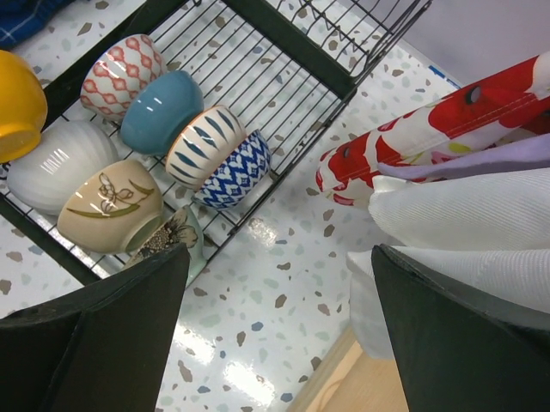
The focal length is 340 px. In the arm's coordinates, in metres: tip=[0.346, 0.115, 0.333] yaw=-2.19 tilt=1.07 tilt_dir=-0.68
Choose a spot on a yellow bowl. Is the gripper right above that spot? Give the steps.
Yellow bowl: at (19, 105)
Spot straight below the gripper: (252, 268)
Offset right in the image ≈ -0.209 m
Offset up in the image ≈ 0.131 m
Image right, in the arm's axes = (cos(yaw), sin(yaw)) = (cos(-2.19), sin(-2.19)) = (-0.580, -0.814)
Image up, in the arm's axes = (-sin(yaw), cos(yaw)) = (0.814, -0.580)
Move = offset right × image right + offset up × image up = -0.209 × (-0.580, -0.814) + 0.131 × (0.814, -0.580) = (0.228, 0.094) m
Goal = tip + move = (0.346, 0.115) + (0.228, 0.094) = (0.574, 0.209) m
Distance to move = √(0.228² + 0.094²) = 0.247 m
Lined up (within 0.02 m)? 0.247 ≥ 0.02, so no
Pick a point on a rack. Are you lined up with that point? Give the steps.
Rack: at (284, 51)
Spot straight below the gripper: (252, 268)
Offset right in the image ≈ 0.038 m
Offset up in the image ≈ 0.318 m
Image right, in the arm's axes = (cos(yaw), sin(yaw)) = (cos(-2.19), sin(-2.19)) = (-0.580, -0.814)
Image up, in the arm's axes = (-sin(yaw), cos(yaw)) = (0.814, -0.580)
Move = offset right × image right + offset up × image up = 0.038 × (-0.580, -0.814) + 0.318 × (0.814, -0.580) = (0.237, -0.215) m
Goal = tip + move = (0.346, 0.115) + (0.237, -0.215) = (0.583, -0.100) m
Distance to move = √(0.237² + (-0.215)²) = 0.320 m
Lined up (within 0.02 m)? 0.320 ≥ 0.02, so no
